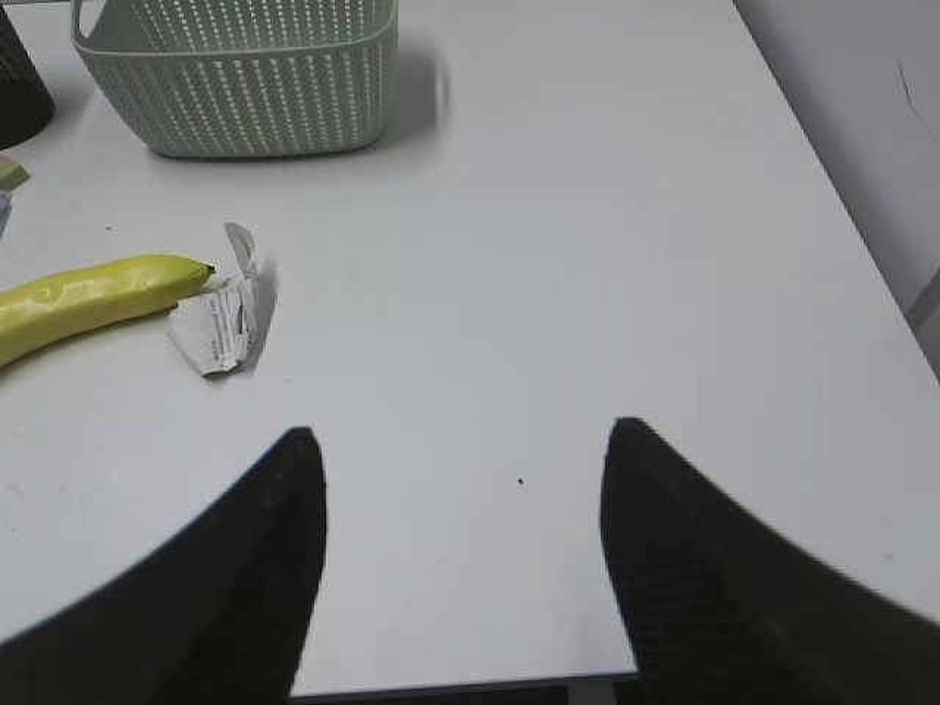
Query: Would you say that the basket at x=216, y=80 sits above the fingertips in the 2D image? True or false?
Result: True.
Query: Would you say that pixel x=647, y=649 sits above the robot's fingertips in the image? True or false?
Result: False.
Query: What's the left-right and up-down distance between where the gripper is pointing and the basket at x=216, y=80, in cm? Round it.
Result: 15 cm left and 2 cm up.
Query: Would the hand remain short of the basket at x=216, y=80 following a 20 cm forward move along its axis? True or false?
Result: True.
